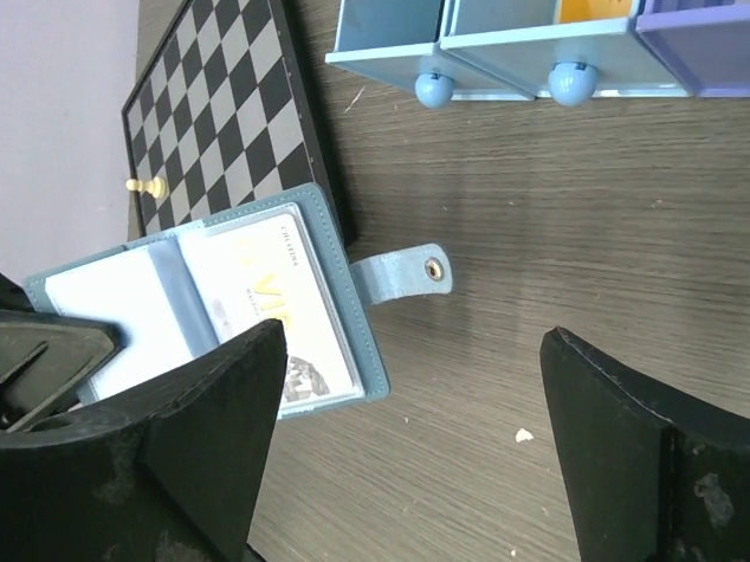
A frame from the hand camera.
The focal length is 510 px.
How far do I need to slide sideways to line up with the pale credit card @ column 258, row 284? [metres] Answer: Best guess: 0.071 metres left.
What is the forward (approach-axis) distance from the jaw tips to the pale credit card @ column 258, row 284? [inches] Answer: Looks like 2.4 inches.
